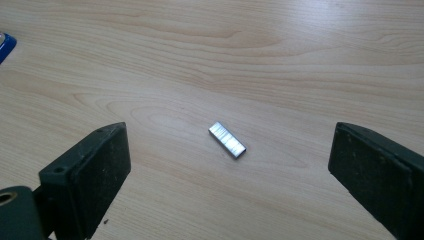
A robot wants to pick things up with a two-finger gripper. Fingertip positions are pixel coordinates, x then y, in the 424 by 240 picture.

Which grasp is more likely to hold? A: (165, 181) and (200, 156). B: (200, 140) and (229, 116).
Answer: B

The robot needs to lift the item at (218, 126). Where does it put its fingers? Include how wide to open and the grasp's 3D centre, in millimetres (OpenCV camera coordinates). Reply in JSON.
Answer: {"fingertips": [[212, 154], [241, 127]], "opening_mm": 36, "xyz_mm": [14, 19, 194]}

